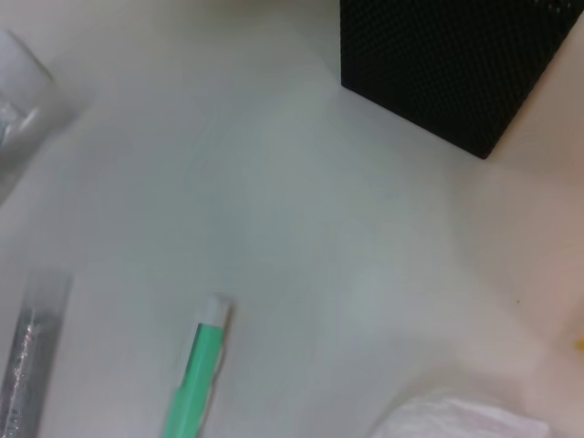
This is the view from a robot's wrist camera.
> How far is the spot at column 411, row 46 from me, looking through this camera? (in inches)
The spot at column 411, row 46 sits about 7.3 inches away.
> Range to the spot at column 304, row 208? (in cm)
Approximately 23.1 centimetres.
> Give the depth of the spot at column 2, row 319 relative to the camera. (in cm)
Close to 23.0 centimetres.
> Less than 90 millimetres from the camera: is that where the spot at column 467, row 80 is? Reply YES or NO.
NO
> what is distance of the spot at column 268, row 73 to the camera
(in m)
That's 0.249 metres.
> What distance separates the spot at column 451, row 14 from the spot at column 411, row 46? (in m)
Just about 0.025 metres.
